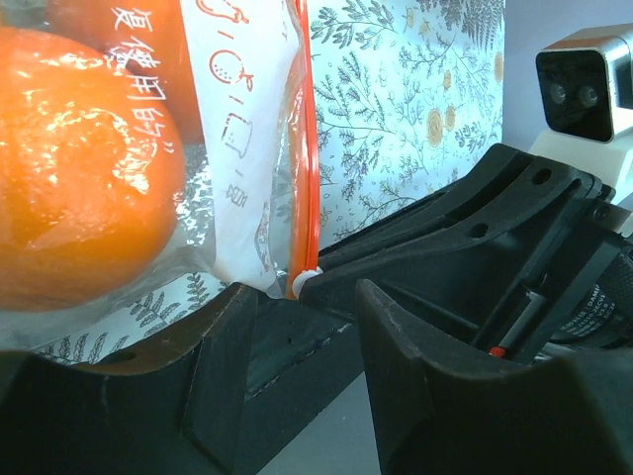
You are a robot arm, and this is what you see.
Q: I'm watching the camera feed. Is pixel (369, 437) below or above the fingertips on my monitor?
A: below
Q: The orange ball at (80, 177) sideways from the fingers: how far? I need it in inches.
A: left 2.0 inches
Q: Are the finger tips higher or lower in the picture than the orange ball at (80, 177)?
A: lower
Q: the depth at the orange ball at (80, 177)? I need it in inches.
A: ~3.5 inches
